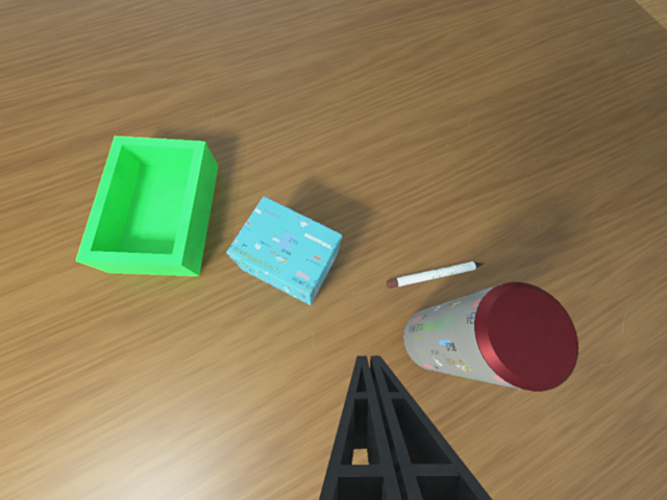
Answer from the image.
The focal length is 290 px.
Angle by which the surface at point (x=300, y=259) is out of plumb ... 90°
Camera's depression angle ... 72°
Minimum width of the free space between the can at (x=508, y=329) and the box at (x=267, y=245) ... 9cm
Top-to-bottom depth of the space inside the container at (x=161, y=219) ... 3cm
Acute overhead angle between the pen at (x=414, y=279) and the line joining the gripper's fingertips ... 12°
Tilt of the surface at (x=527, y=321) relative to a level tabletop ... 0°
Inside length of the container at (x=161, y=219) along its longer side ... 10cm
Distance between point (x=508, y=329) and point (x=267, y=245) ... 17cm
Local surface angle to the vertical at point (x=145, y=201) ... 90°
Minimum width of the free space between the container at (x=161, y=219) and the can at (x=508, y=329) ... 20cm
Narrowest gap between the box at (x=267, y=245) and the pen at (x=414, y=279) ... 5cm
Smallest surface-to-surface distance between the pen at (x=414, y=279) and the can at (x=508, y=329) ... 3cm
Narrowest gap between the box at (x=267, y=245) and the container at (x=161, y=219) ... 4cm
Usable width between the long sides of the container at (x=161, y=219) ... 7cm
